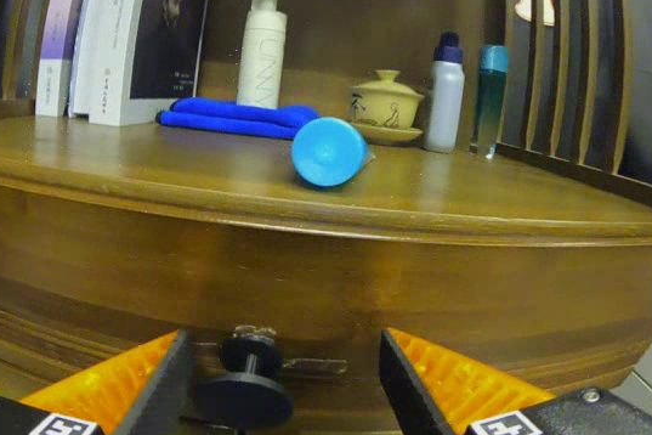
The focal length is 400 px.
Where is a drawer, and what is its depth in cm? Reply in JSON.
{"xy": [275, 300], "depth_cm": 14.8}
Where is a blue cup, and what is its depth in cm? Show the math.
Location: (329, 151)
Edge pixels: (295, 168), (361, 135)
Size in pixels = √((361 − 295)² + (168 − 135)²) = 74 px
True size ≈ 3.3 cm
Depth = focal length × true size ÷ size in pixels = 400 × 3.3 ÷ 74 = 17.8 cm
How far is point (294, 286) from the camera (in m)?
0.146
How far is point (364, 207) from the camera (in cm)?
15.2
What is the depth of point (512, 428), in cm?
5.9
